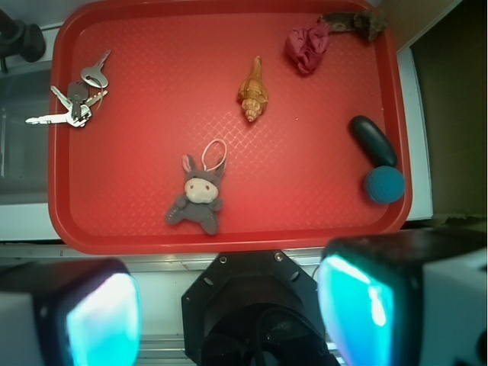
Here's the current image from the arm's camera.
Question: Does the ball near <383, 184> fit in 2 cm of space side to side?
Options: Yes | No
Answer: No

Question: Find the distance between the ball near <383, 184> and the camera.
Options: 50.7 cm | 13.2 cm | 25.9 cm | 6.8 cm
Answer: 25.9 cm

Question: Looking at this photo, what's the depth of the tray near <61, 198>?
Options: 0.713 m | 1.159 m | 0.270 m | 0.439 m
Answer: 0.270 m

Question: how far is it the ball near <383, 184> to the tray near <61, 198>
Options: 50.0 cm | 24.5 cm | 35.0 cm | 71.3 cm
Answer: 35.0 cm

